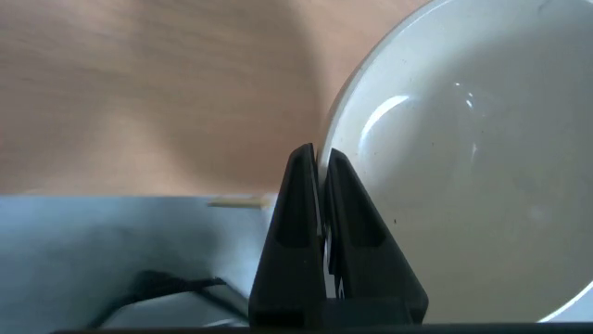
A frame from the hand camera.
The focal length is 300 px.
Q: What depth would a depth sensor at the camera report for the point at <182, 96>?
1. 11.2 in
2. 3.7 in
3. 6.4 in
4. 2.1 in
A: 3
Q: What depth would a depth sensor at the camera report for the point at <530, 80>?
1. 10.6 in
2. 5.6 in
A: 2
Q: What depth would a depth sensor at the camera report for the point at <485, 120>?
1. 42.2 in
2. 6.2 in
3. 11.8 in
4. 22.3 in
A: 2
